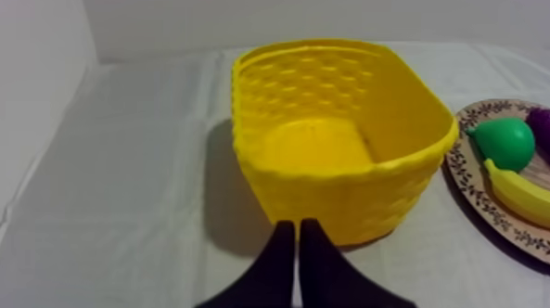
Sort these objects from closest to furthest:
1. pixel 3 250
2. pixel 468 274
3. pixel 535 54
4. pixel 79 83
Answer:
pixel 468 274
pixel 3 250
pixel 79 83
pixel 535 54

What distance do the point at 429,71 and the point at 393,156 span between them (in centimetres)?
27.6

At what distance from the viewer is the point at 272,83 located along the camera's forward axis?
1.425ft

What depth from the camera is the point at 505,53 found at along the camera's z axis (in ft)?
2.11

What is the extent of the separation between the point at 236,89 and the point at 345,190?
14.8 centimetres

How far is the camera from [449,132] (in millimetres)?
268

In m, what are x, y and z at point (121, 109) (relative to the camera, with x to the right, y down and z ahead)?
(-0.244, -0.072, 0.533)

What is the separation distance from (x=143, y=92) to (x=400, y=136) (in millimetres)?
416

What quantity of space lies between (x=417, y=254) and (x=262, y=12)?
0.51 meters

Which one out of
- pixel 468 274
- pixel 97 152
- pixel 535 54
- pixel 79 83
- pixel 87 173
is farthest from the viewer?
pixel 535 54

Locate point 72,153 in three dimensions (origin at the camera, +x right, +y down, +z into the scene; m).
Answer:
(-0.291, -0.002, 0.457)

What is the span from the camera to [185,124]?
0.49 m

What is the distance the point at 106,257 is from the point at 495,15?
32.81 inches

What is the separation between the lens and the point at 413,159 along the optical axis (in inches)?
9.76

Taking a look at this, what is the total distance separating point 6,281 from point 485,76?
0.79 metres

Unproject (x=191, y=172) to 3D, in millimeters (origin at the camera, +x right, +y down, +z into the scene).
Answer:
(-98, 21, 415)

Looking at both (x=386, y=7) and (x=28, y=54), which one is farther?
(x=386, y=7)

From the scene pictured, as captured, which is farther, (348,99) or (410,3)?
(410,3)

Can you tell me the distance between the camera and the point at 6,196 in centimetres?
37.5

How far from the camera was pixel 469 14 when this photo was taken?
0.64 meters

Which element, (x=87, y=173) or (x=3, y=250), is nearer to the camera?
(x=3, y=250)

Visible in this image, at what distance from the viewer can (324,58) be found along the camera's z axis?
0.43 metres

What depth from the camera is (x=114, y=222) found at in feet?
1.18
